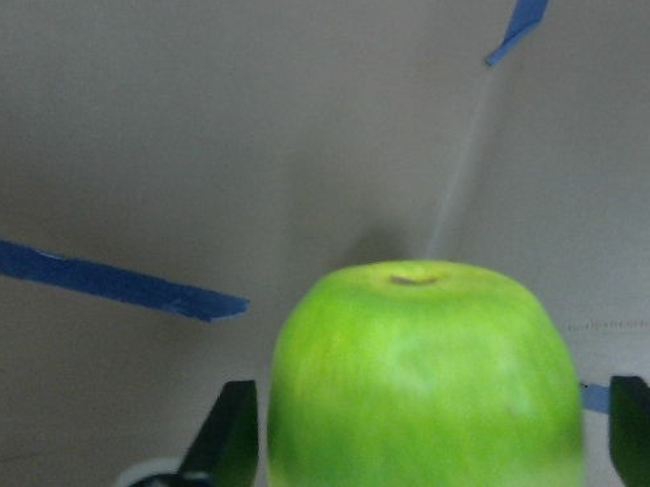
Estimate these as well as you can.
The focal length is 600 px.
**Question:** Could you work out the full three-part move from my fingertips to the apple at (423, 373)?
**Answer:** 0.3 centimetres left; 1.6 centimetres up; 2.4 centimetres back

